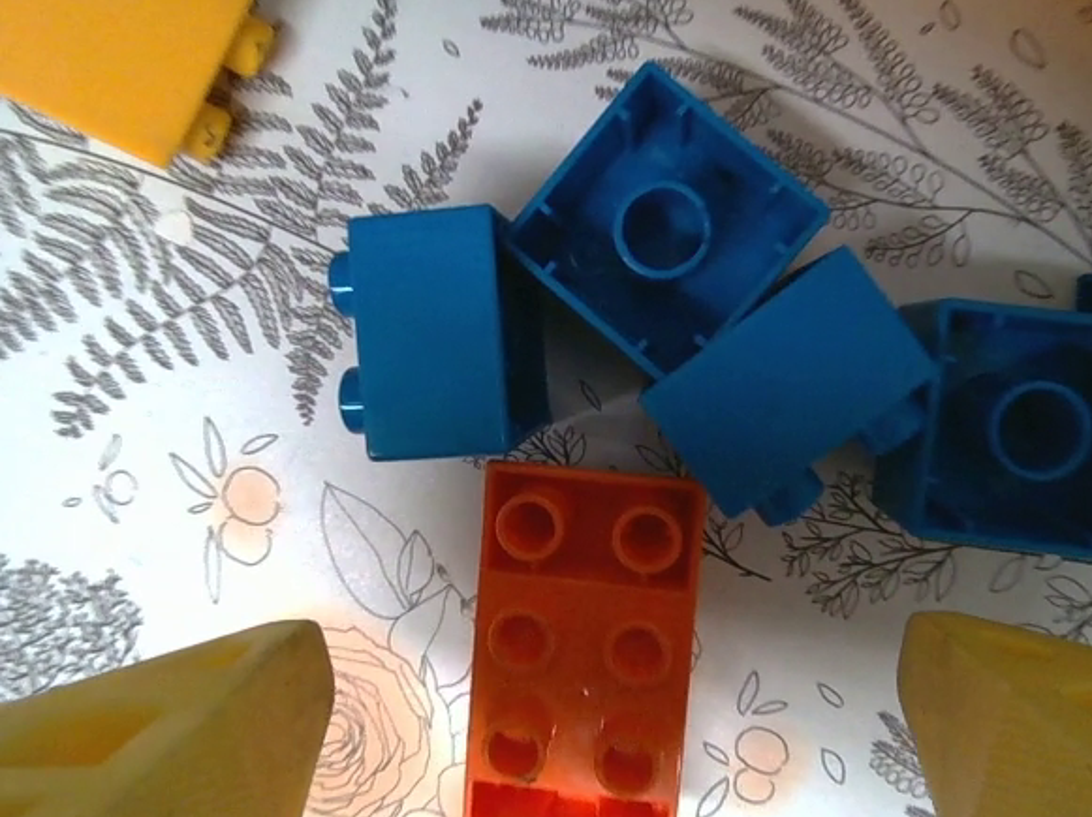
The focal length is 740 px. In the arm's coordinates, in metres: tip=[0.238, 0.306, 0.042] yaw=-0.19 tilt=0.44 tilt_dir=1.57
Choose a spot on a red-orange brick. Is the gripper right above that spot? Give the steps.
Red-orange brick: at (587, 635)
Spot straight below the gripper: (621, 624)
Gap right in the picture ≈ -0.005 m
Gap up in the picture ≈ -0.002 m
Picture right, in the arm's axes = (cos(yaw), sin(yaw)) = (cos(-0.19), sin(-0.19)) = (0.982, -0.189)
Picture up, in the arm's axes = (-sin(yaw), cos(yaw)) = (0.189, 0.982)
Move = gap right × picture right + gap up × picture up = -0.005 × (0.982, -0.189) + (-0.002) × (0.189, 0.982) = (-0.005, -0.001) m
New position = tip + move = (0.238, 0.306) + (-0.005, -0.001) = (0.233, 0.305) m
Distance to move = √((-0.005)² + (-0.001)²) = 0.005 m
Lined up (within 0.02 m)? 0.005 < 0.02, so yes
